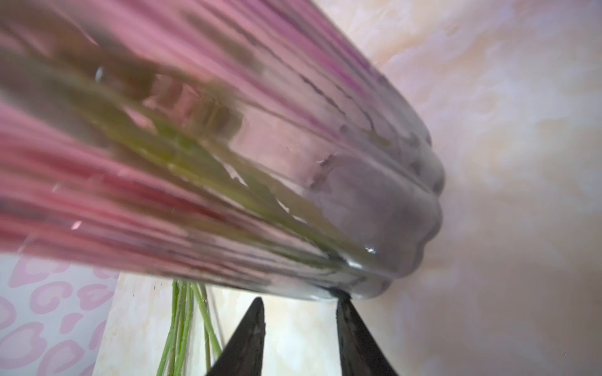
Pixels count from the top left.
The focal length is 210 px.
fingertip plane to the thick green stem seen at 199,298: 0.085 m.
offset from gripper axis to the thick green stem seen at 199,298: Left 0.100 m and down 0.104 m.
